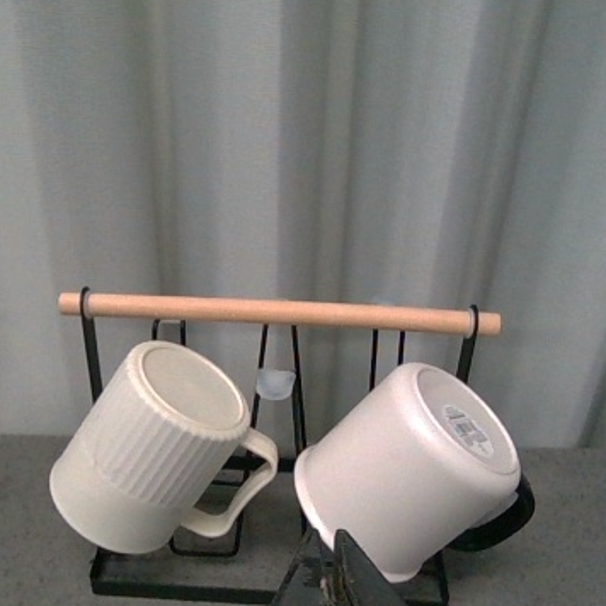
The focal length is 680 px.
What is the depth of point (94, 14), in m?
0.401
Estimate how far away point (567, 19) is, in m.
0.429
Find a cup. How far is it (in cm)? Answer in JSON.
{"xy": [169, 419], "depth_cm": 33.0}
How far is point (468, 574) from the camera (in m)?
0.451
